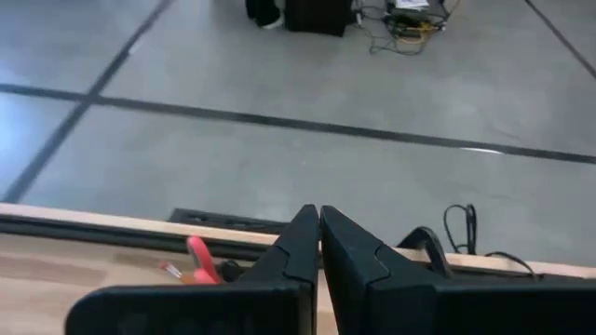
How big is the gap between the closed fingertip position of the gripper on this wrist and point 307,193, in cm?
146.3

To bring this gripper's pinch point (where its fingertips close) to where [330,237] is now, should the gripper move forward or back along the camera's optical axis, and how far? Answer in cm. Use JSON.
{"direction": "back", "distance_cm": 2.1}

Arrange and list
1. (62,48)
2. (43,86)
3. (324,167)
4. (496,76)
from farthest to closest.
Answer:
(496,76), (62,48), (43,86), (324,167)

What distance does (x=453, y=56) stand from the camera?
2.553m

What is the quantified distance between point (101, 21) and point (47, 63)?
59.0 cm

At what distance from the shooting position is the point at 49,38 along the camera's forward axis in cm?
219.4

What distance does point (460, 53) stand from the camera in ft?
8.509

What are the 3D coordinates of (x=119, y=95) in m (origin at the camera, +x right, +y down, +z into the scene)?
(-1.112, -0.448, 1.899)

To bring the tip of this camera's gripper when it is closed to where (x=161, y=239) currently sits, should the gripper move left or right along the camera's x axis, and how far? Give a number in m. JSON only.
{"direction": "left", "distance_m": 0.190}

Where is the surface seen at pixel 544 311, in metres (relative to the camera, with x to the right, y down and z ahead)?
(0.030, 0.017, 0.036)

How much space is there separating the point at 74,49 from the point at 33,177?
1.140 metres

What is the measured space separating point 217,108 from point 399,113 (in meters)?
1.185

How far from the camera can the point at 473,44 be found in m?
2.711

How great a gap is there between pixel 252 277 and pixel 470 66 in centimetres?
294.3

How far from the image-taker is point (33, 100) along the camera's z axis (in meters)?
1.808

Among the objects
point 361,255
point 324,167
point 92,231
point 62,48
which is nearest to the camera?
point 361,255

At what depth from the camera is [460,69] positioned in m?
2.442

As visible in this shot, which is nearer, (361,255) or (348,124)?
(361,255)

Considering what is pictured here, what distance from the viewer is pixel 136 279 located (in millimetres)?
379

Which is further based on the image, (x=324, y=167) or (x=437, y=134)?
(x=437, y=134)

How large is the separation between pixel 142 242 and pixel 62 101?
6.342 ft

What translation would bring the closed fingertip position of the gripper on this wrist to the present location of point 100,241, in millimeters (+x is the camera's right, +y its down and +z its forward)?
(-271, 81, 291)

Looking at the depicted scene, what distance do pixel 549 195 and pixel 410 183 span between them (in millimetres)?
816

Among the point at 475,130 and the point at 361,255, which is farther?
the point at 475,130

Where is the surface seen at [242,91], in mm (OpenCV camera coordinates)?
(-360, -499, 2026)

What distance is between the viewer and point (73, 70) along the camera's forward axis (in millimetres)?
2004

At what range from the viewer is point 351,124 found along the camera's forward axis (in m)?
1.931
